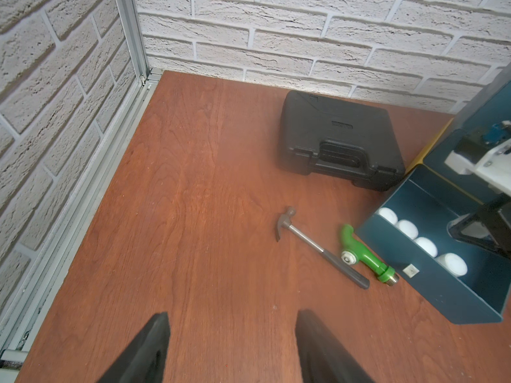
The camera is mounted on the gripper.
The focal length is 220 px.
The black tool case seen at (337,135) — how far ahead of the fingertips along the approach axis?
371 mm
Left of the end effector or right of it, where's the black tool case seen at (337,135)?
right
